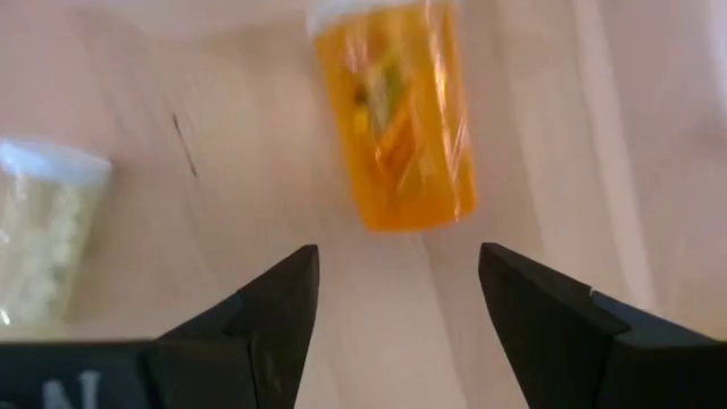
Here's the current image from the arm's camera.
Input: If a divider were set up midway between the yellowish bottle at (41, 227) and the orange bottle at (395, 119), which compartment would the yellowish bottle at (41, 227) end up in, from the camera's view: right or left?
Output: left
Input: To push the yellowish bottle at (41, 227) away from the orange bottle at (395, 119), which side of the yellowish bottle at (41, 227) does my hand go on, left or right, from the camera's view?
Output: right
